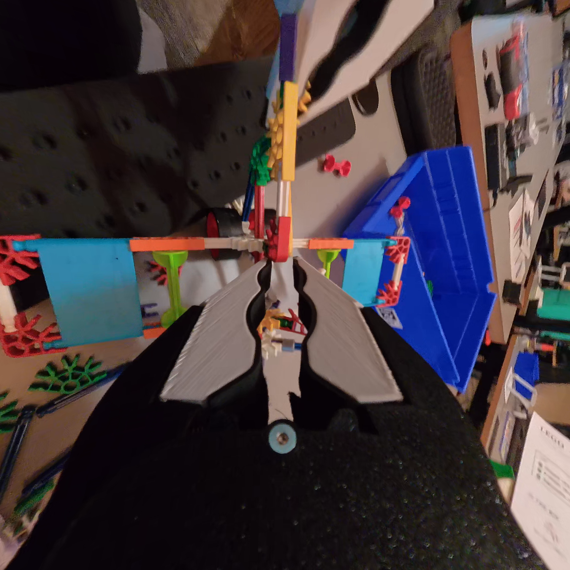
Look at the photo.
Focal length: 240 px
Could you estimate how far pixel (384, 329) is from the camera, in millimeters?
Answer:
85 mm
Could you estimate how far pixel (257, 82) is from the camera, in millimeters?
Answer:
214 mm
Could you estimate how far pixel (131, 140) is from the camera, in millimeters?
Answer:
158 mm
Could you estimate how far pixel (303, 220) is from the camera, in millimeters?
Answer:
280 mm
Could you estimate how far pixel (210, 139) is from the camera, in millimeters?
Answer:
190 mm
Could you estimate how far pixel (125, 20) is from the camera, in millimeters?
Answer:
219 mm
